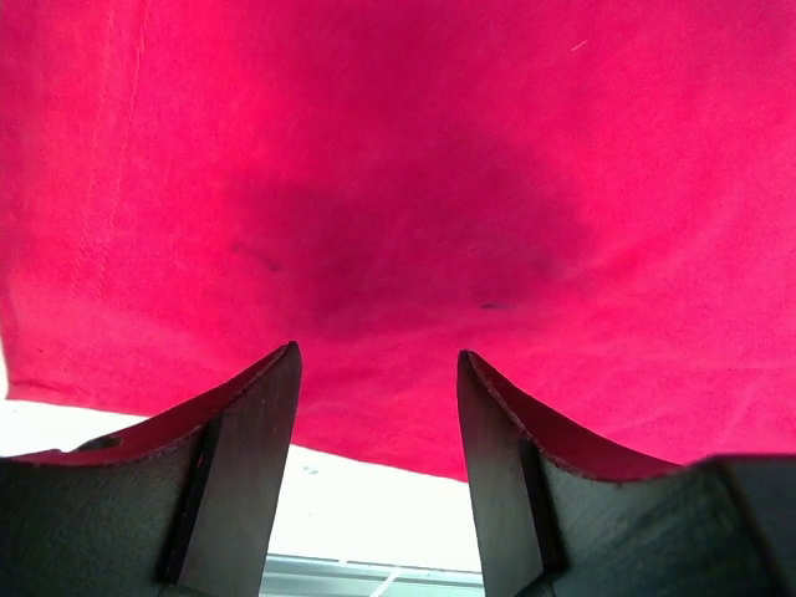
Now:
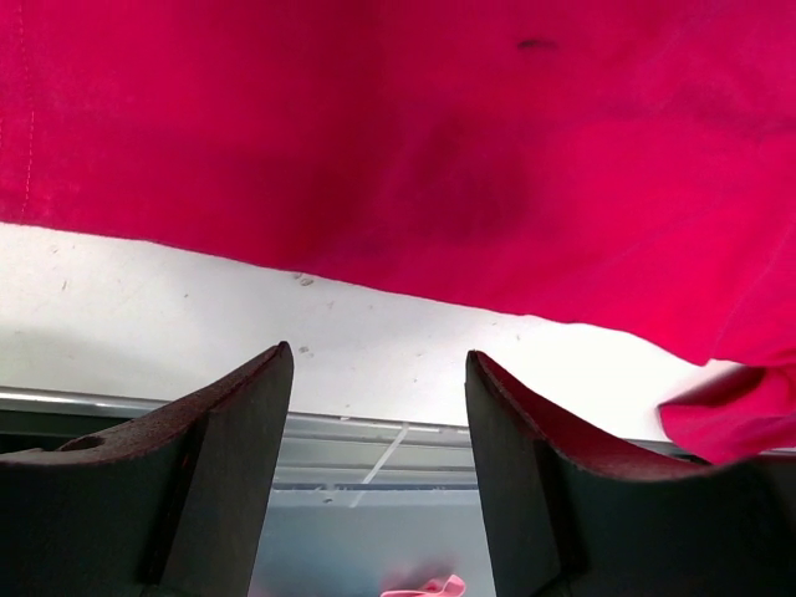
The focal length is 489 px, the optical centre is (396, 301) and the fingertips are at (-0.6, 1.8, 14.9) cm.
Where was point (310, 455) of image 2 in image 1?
[312, 588]
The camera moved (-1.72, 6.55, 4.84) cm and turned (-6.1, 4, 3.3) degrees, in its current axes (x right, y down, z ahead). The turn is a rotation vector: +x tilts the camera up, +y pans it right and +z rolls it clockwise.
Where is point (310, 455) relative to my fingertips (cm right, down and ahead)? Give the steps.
Same point in image 1: (312, 588)
Lens distortion: small
Without the rotation = (312, 588) rotated by (6.1, -4, -3.3) degrees = (297, 530)
Parallax in y = 530 − 455 = 75 px
Pixels from centre = 530 − 301 = 229 px
Depth = (focal length × move down − pixels from centre × move ahead) ÷ parallax = (489 × 6.55 − 229 × 4.84) ÷ 75 = (3202.95 − 1108.36) ÷ 75 = 2094.59 ÷ 75 = 27.9 cm
Right of the camera = (x − centre x) × depth ÷ focal length = (310 − 396) × 27.9 ÷ 489 = -4.9 cm
Down from the camera = (y − centre y) × depth ÷ focal length = (455 − 301) × 27.9 ÷ 489 = 8.8 cm
From the fingertips = (right, down, depth) − fingertips = (-4.9, 8.8, 27.9) − (-0.6, 1.8, 14.9) = (-4.3, 7.0, 13.0) cm
Between the fingers? no
